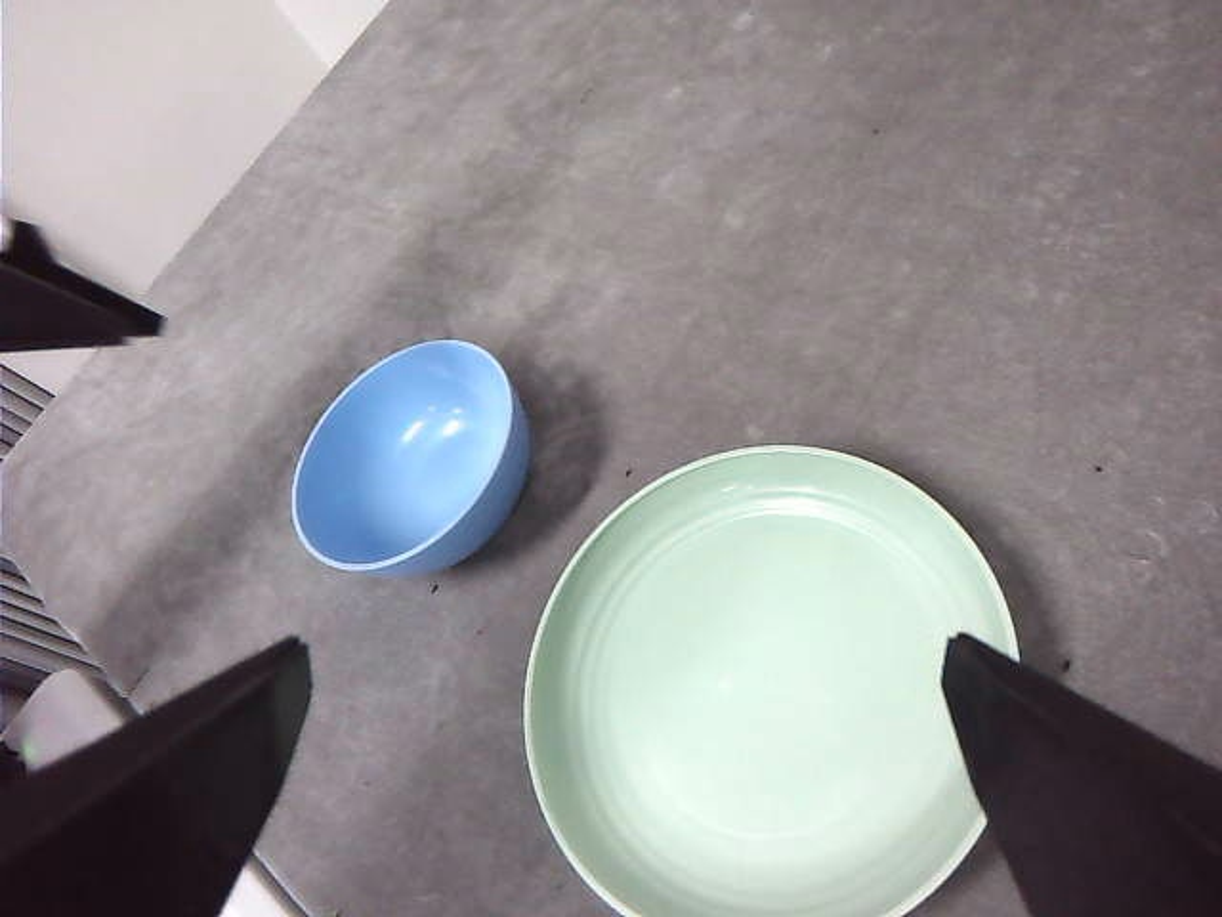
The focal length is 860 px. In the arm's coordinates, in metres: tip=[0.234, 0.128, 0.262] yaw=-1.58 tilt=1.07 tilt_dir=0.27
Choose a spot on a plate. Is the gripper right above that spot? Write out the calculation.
Plate: at (745, 749)
Spot straight below the gripper: (919, 901)
Offset right in the image ≈ -0.059 m
Offset up in the image ≈ 0.059 m
Image right, in the arm's axes = (cos(yaw), sin(yaw)) = (cos(-1.58), sin(-1.58)) = (-0.009, -1.000)
Image up, in the arm's axes = (-sin(yaw), cos(yaw)) = (1.000, -0.009)
Move = offset right · image right + offset up · image up = -0.059 · (-0.009, -1.000) + 0.059 · (1.000, -0.009) = (0.060, 0.058) m
New position = tip + move = (0.234, 0.128) + (0.060, 0.058) = (0.294, 0.186) m
Distance to move = √(0.060² + 0.058²) = 0.083 m
Lined up (within 0.02 m)? 0.083 ≥ 0.02, so no
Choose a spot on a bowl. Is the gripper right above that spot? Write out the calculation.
Bowl: at (413, 463)
Spot straight below the gripper: (919, 901)
Offset right in the image ≈ -0.239 m
Offset up in the image ≈ 0.241 m
Image right, in the arm's axes = (cos(yaw), sin(yaw)) = (cos(-1.58), sin(-1.58)) = (-0.009, -1.000)
Image up, in the arm's axes = (-sin(yaw), cos(yaw)) = (1.000, -0.009)
Move = offset right · image right + offset up · image up = -0.239 · (-0.009, -1.000) + 0.241 · (1.000, -0.009) = (0.243, 0.237) m
New position = tip + move = (0.234, 0.128) + (0.243, 0.237) = (0.477, 0.365) m
Distance to move = √(0.243² + 0.237²) = 0.339 m
Lined up (within 0.02 m)? 0.339 ≥ 0.02, so no
